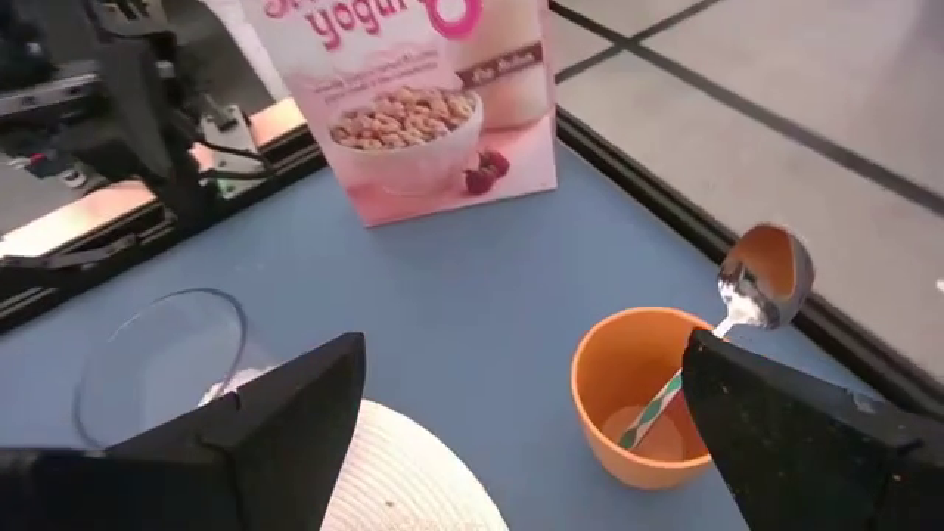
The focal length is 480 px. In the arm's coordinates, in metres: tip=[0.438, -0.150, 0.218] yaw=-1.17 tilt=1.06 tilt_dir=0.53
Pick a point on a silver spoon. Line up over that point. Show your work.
Silver spoon: at (760, 280)
Where the gripper would land: below the picture
Gap right in the picture ≈ 0.095 m
Gap up in the picture ≈ 0.068 m
Picture right, in the arm's axes = (cos(yaw), sin(yaw)) = (cos(-1.17), sin(-1.17)) = (0.390, -0.921)
Picture up, in the arm's axes = (-sin(yaw), cos(yaw)) = (0.921, 0.390)
Move = gap right × picture right + gap up × picture up = 0.095 × (0.390, -0.921) + 0.068 × (0.921, 0.390) = (0.100, -0.061) m
New position = tip + move = (0.438, -0.150) + (0.100, -0.061) = (0.538, -0.211) m
Distance to move = √(0.100² + (-0.061)²) = 0.117 m
Lined up already (within 0.02 m)? 0.117 ≥ 0.02, so no
